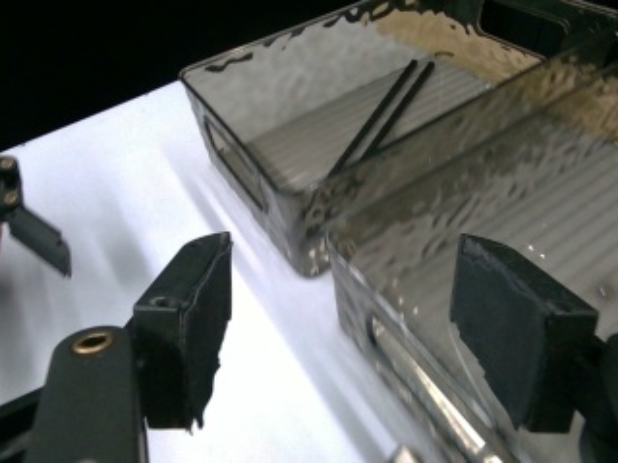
Order point (197, 20) and point (553, 64) by distance to the camera: which is closest?
(1) point (197, 20)
(2) point (553, 64)
(2) point (553, 64)
How far would I have to move to get from point (441, 425) to point (586, 166) in a straight line?
(1) 12.8cm
(2) 22.2cm
(2) 22.2cm
Guess how far point (329, 120) is from the lens.
(1) 63.7cm
(2) 35.8cm
(2) 35.8cm
Point (151, 95) and point (441, 425): which one is nearer to the camera?
(1) point (151, 95)
(2) point (441, 425)
(2) point (441, 425)
Compare the depth of point (402, 62) and point (586, 166). Which is farther?
(1) point (586, 166)
(2) point (402, 62)
(2) point (402, 62)
